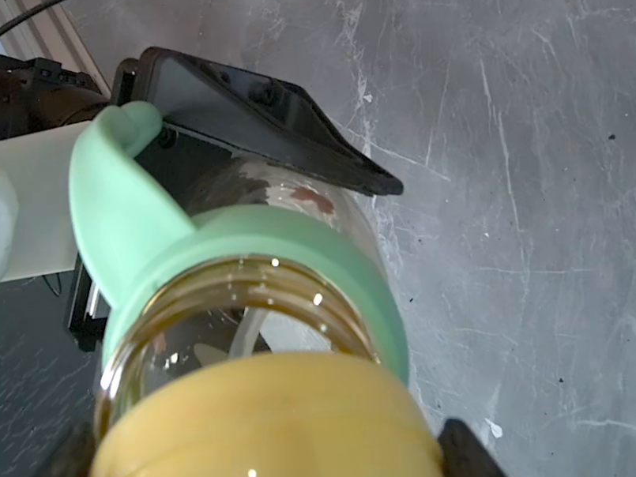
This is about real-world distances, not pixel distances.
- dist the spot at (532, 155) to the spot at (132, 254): 36.1 cm.
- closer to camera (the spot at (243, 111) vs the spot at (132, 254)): The spot at (132, 254).
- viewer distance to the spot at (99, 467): 7.9 cm.
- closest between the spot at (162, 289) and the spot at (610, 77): The spot at (162, 289).
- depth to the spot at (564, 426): 40.5 cm.
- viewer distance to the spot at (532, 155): 40.5 cm.
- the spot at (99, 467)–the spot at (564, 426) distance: 39.0 cm.
